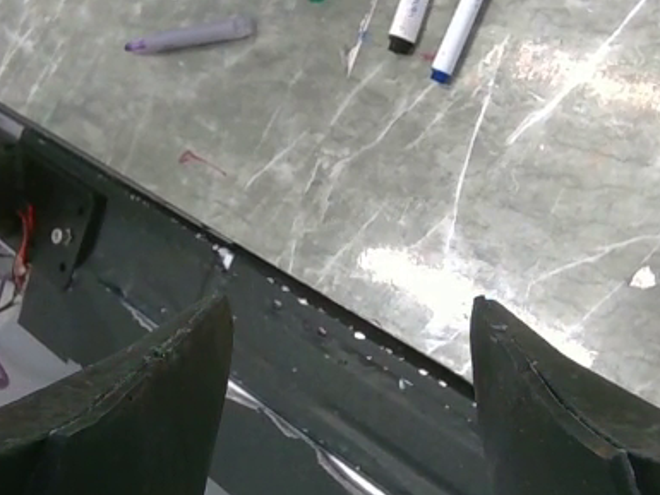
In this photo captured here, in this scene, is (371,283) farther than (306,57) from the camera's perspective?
No

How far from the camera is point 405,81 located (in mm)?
324

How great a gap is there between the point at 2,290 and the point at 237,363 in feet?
0.766

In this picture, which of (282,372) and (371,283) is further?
(282,372)

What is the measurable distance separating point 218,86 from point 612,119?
22.7 centimetres

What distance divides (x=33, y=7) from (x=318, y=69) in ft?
0.931

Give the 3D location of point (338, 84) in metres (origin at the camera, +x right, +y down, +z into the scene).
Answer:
(0.005, -0.084, 0.348)

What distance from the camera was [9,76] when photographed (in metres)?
0.530

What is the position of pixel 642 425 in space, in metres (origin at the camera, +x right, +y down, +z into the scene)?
(0.036, 0.021, 0.077)

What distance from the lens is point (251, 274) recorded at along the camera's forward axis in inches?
14.71

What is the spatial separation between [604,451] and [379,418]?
263 mm

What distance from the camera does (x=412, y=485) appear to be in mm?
308

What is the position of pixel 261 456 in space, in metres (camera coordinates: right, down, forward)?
(-0.036, 0.110, 0.358)

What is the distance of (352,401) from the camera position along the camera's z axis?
33.0 centimetres

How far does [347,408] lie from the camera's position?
33.1cm

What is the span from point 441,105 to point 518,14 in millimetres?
52

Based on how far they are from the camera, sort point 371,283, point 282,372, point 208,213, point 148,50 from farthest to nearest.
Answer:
point 148,50
point 208,213
point 282,372
point 371,283

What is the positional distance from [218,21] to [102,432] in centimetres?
34.6

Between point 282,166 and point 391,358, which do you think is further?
point 282,166

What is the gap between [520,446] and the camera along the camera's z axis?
96mm

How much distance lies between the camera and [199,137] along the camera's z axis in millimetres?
405

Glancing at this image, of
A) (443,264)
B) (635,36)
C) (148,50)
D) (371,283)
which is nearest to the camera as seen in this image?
(635,36)

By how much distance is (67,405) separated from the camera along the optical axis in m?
0.089
